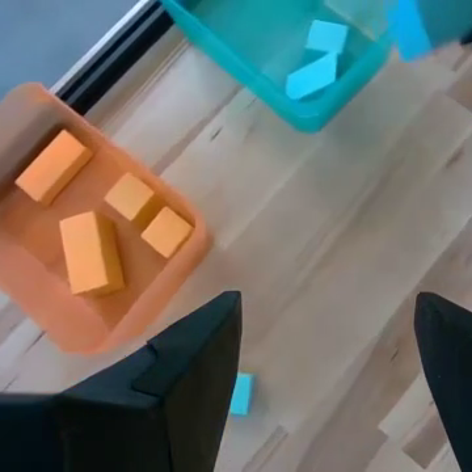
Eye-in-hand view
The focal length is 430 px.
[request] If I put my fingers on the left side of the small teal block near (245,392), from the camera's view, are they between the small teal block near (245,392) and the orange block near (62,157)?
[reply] yes
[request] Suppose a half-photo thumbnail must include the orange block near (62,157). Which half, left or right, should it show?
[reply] left
